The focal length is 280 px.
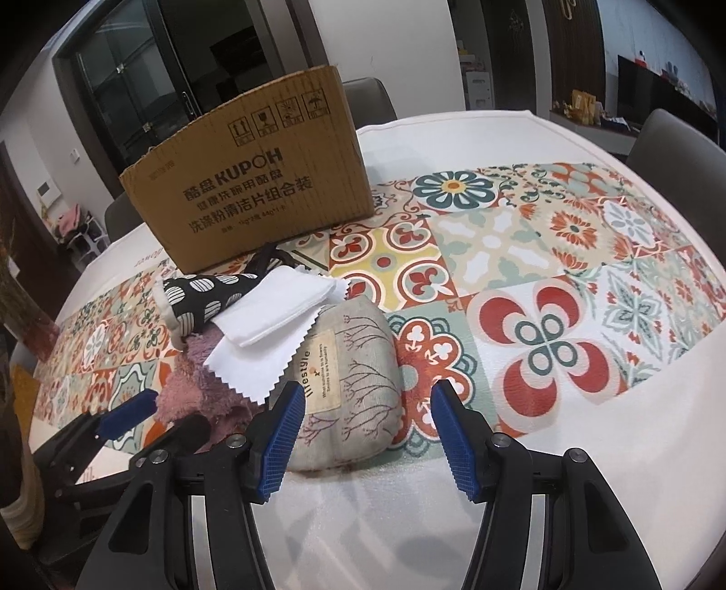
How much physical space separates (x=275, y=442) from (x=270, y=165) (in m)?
0.214

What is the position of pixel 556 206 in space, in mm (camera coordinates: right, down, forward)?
(191, -107, 221)

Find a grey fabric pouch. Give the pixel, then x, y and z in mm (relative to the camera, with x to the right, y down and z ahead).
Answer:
[354,386], at (-6, 36, 134)

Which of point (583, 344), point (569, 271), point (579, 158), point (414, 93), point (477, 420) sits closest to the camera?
point (477, 420)

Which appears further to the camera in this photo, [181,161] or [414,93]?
[414,93]

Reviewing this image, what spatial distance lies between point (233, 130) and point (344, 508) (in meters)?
0.273

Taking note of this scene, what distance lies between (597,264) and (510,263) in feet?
0.275

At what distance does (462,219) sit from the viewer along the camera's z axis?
23.4cm

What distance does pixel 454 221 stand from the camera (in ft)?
0.770

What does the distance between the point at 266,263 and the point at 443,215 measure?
0.165m

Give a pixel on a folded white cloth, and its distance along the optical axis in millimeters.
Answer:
(272, 318), 161 millimeters

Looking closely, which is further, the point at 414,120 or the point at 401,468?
the point at 414,120

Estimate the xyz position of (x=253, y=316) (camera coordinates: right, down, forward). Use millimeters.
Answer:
(-72, 2, 166)

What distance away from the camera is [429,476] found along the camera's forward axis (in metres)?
0.122

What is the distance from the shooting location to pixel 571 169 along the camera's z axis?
0.862 ft

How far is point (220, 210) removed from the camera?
22.8 centimetres

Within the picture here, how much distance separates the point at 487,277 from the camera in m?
0.189

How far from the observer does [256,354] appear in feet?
0.494

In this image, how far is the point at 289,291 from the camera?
186 mm
